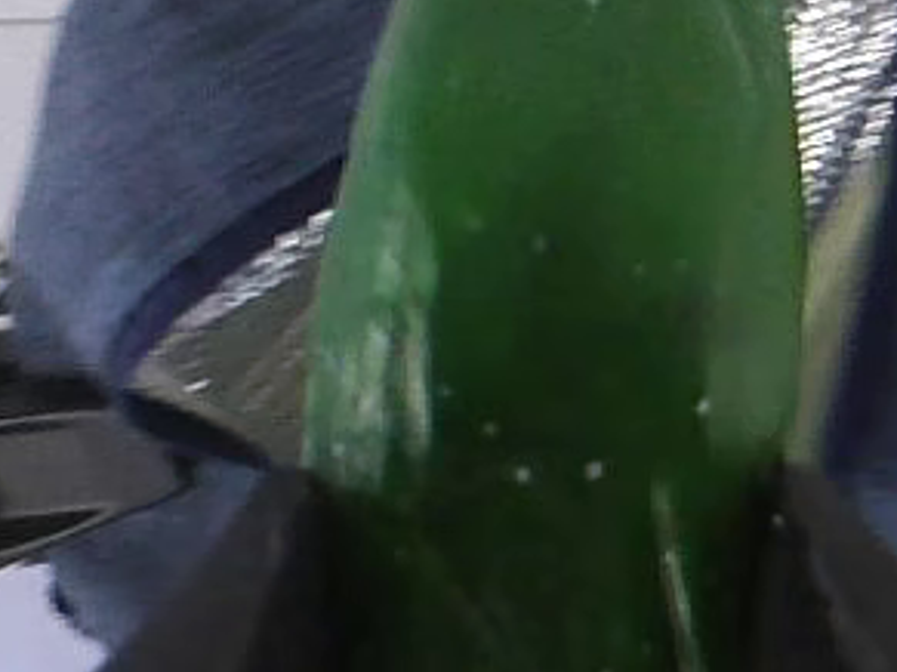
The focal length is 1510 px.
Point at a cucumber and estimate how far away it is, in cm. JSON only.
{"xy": [559, 285], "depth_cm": 10.0}
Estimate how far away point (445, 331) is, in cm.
10.1
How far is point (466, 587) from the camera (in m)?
0.104
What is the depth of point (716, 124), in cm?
10.3
